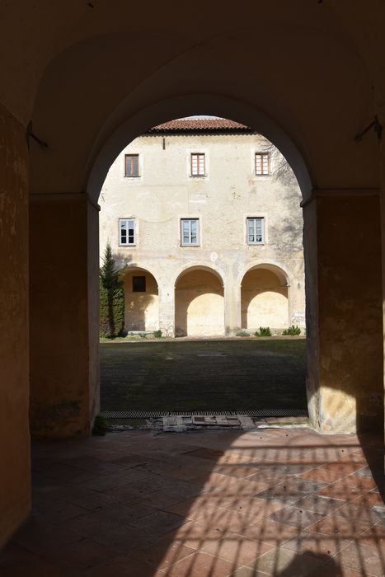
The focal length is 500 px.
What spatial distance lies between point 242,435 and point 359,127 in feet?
13.8

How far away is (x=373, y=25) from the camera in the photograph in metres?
3.80

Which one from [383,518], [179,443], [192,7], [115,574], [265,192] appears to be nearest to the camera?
[115,574]

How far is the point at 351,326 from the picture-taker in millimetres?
6457

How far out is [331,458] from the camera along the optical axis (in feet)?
17.5

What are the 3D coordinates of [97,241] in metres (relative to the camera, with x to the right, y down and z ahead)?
(-1.41, -0.70, 7.41)

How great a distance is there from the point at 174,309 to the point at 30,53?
22146 millimetres

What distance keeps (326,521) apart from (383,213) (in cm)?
243

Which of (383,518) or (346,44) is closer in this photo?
(383,518)

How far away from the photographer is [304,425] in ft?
22.4

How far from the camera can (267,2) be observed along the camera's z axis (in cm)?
496

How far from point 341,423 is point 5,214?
484 cm

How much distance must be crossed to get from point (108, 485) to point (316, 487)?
1.89 meters

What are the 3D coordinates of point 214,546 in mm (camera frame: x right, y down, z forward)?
(152, 1761, 3408)

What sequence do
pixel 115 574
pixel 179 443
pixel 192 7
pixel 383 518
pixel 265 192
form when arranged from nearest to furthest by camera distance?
1. pixel 115 574
2. pixel 383 518
3. pixel 192 7
4. pixel 179 443
5. pixel 265 192

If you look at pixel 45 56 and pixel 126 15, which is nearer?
pixel 45 56

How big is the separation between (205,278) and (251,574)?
24600 mm

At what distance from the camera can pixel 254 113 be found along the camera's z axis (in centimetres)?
696

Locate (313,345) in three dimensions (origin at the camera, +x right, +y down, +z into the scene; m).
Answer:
(1.64, 0.78, 6.76)

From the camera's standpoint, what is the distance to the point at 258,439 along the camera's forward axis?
6.13 m

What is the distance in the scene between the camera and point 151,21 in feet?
17.1

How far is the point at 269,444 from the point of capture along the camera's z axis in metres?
5.90
